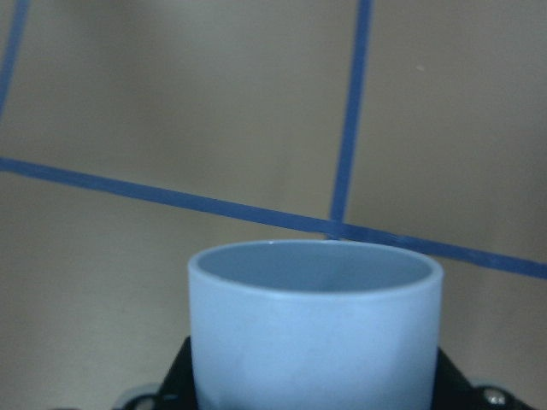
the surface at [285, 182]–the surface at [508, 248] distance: 6.0 inches
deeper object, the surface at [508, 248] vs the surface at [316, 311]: the surface at [508, 248]
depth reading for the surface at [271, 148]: 10.7 inches
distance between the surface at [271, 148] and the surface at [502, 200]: 6.3 inches
